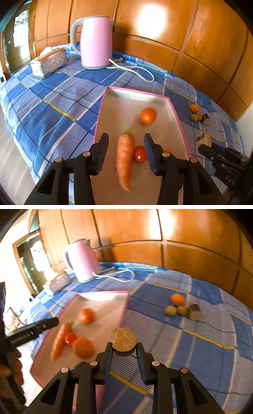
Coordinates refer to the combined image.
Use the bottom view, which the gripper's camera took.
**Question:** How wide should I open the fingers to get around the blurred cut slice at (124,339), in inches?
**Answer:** ~1.1in

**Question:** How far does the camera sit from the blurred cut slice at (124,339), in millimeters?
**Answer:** ~113mm

